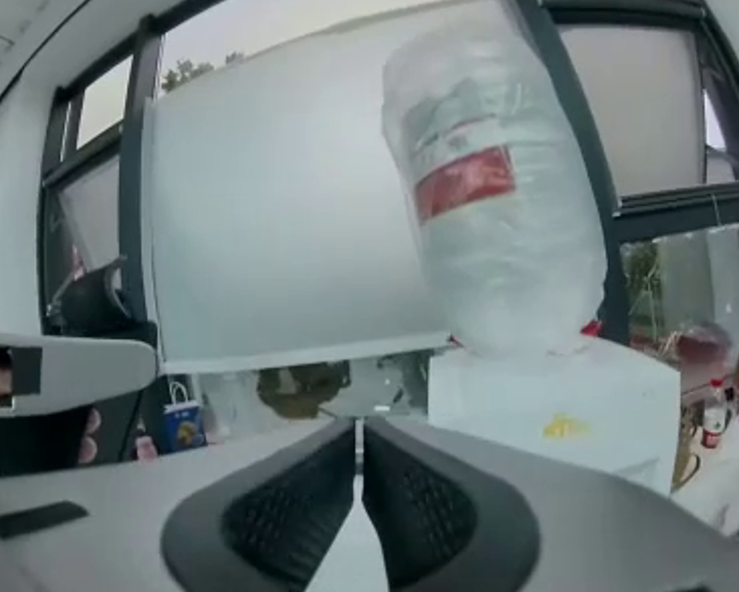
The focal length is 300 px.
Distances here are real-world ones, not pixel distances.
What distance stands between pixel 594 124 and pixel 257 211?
3.833 feet

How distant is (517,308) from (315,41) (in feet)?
4.005

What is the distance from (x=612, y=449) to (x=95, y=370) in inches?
17.63

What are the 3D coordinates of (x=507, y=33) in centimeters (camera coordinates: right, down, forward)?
(19.3, -35.1, 30.7)

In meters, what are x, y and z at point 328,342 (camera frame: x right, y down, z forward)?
(-0.139, 0.158, 1.019)

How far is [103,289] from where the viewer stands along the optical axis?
574 mm

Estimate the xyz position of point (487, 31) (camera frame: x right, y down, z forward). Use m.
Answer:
(0.159, -0.342, 0.300)

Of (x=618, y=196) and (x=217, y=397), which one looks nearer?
(x=618, y=196)

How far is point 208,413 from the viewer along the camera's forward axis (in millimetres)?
1225

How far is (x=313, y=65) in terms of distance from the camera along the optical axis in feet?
3.090

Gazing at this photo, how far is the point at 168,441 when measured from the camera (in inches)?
35.85

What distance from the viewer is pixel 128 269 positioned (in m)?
1.068

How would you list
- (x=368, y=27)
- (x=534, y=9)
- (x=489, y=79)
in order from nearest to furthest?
(x=489, y=79) < (x=534, y=9) < (x=368, y=27)

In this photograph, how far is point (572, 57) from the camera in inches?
31.23

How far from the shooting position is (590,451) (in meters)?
0.277

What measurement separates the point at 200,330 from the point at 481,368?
1095mm

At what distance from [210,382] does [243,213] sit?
73.0 centimetres

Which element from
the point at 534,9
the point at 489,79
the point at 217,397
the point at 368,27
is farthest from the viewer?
the point at 217,397

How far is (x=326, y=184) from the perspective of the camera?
0.971m

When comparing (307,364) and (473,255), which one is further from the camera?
(307,364)

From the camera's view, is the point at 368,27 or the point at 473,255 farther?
the point at 368,27

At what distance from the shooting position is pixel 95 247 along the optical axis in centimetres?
128.9

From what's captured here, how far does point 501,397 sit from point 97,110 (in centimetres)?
222.5
